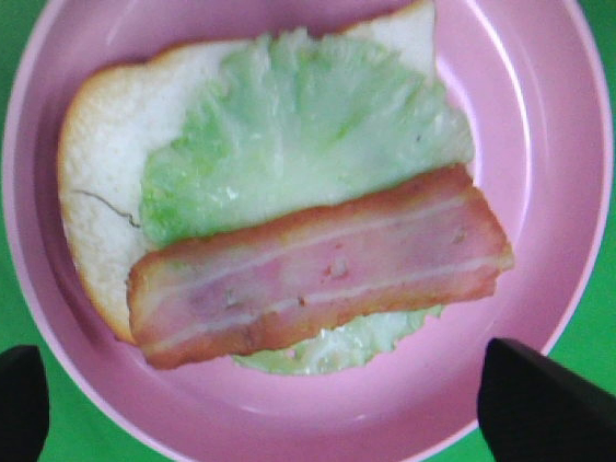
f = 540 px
Question: In a horizontally flipped, selfie-style version of this photo, is the bacon strip on the right or left?
Answer: left

Question: A crop window starts centred on the image; to bring it closer to the bacon strip, should it slide left or right?
Answer: right

